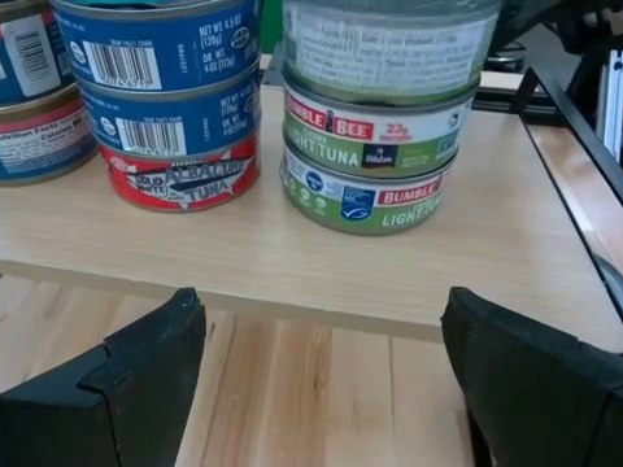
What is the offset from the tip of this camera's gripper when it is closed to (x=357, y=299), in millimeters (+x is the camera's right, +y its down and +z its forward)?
(18, 9, 80)

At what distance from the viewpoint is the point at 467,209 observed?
0.804ft

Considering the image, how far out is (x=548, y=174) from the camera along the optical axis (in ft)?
0.91

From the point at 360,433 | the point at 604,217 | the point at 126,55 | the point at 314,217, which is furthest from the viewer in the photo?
the point at 604,217

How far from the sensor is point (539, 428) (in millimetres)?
74

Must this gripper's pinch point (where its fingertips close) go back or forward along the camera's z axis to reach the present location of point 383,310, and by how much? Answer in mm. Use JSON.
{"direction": "forward", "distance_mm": 77}

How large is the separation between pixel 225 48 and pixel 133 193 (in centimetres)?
9.2

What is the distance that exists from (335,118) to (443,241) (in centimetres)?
8.9

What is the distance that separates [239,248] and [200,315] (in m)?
0.11

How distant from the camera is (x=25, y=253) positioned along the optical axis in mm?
195

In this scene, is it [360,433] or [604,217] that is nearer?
[360,433]

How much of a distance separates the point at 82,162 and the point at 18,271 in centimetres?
8.3

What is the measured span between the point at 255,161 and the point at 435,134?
101mm

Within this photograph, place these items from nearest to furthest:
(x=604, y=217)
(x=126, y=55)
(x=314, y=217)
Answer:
(x=126, y=55), (x=314, y=217), (x=604, y=217)

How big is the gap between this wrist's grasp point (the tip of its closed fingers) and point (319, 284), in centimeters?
8.6

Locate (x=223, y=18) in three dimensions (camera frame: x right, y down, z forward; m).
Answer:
(-0.036, -0.087, 0.169)

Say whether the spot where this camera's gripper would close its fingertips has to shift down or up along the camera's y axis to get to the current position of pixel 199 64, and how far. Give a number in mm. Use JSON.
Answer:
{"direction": "up", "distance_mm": 92}

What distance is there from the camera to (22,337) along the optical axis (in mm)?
339

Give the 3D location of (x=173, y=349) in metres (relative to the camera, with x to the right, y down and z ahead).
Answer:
(-0.027, 0.023, 0.080)

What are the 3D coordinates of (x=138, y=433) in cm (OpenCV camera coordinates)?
(-2.8, 3.3, 6.6)

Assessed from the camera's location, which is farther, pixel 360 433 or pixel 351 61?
pixel 360 433

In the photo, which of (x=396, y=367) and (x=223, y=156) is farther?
(x=396, y=367)

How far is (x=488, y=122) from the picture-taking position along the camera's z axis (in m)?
0.33

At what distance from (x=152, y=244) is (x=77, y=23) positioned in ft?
0.33

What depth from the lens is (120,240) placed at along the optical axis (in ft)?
0.68

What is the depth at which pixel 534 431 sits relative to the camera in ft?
0.25

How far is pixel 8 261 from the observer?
192 millimetres
